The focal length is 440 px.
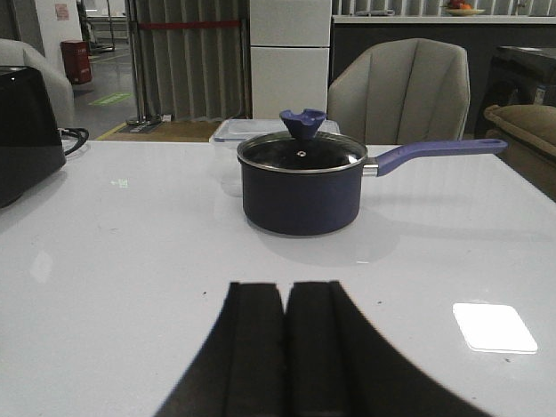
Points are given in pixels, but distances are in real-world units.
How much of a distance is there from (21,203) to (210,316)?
41.3cm

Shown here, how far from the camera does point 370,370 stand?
8.1cm

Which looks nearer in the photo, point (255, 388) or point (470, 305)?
point (255, 388)

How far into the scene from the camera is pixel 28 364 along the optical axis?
35.9 centimetres

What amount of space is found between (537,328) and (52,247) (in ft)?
1.735

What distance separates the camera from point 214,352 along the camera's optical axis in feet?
0.282

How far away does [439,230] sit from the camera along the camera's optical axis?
1.902 feet

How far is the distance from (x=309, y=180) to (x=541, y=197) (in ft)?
1.338

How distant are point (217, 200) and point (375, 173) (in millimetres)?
240

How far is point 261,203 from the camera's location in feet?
1.842

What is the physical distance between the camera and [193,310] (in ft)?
1.389

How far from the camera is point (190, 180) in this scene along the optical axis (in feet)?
2.468

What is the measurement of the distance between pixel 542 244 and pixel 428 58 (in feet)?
3.541

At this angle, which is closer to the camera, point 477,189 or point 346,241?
point 346,241

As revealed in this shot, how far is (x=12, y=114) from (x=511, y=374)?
67.7 centimetres

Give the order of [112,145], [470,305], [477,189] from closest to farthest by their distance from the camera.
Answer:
1. [470,305]
2. [477,189]
3. [112,145]

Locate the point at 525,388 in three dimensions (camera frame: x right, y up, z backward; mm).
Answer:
(188, -136, -340)

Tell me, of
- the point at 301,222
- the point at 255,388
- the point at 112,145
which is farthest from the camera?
the point at 112,145

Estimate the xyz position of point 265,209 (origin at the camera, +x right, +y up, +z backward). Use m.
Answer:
(-0.016, -0.001, -0.559)

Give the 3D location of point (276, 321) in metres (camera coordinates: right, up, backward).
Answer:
(0.000, -0.025, -0.096)

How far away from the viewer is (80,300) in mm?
439

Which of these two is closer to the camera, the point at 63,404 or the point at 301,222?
the point at 63,404

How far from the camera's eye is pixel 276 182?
20.87 inches
